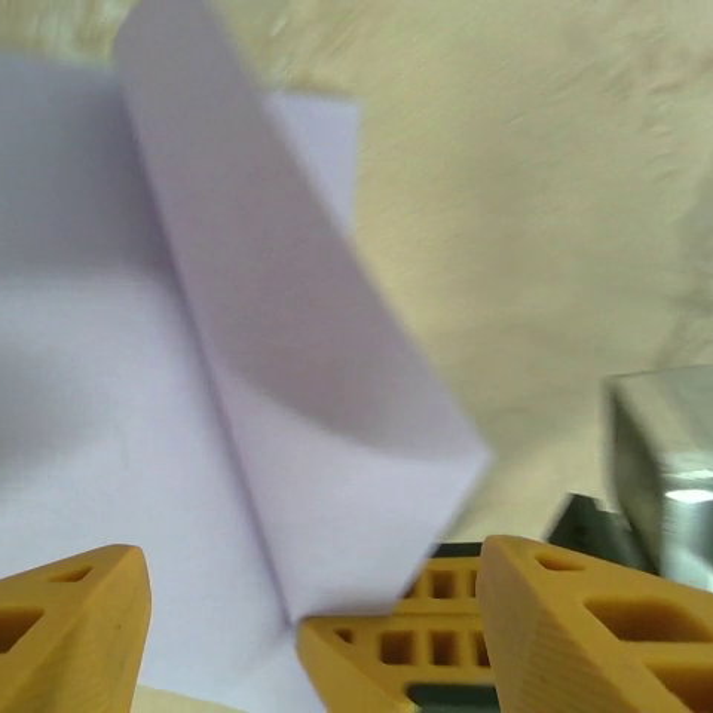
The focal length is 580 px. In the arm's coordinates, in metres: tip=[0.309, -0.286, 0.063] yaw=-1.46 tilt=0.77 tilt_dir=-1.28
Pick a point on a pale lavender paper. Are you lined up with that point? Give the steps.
Pale lavender paper: at (79, 438)
Where the gripper would land if it went straight down: (153, 456)
Gap right in the image ≈ -0.015 m
Gap up in the image ≈ 0.010 m
Image right, in the arm's axes = (cos(yaw), sin(yaw)) = (cos(-1.46), sin(-1.46)) = (0.111, -0.994)
Image up, in the arm's axes = (-sin(yaw), cos(yaw)) = (0.994, 0.111)
Move = gap right · image right + gap up · image up = -0.015 · (0.111, -0.994) + 0.010 · (0.994, 0.111) = (0.008, 0.016) m
Goal = tip + move = (0.309, -0.286) + (0.008, 0.016) = (0.317, -0.270) m
Length of the move = √(0.008² + 0.016²) = 0.018 m
Lined up (within 0.02 m)? 0.018 < 0.02, so yes
